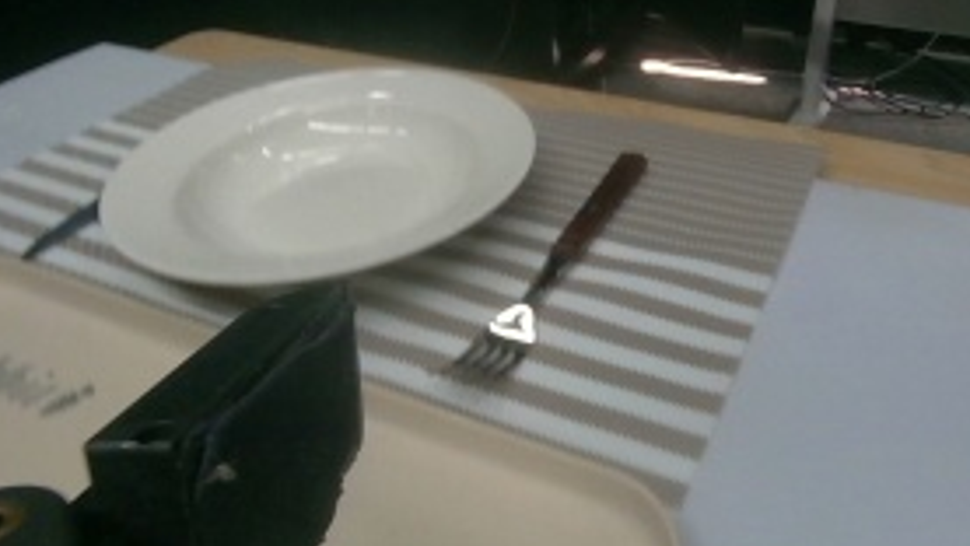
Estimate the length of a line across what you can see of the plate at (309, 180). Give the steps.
Actual size: about 20.6 cm
Opposite edges: (104, 212), (532, 141)
Apparent size = sqrt((532 - 104)^2 + (212 - 141)^2) = 434 px
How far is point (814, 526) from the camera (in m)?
0.25
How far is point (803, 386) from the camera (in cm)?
30.2
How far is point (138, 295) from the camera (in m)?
0.36
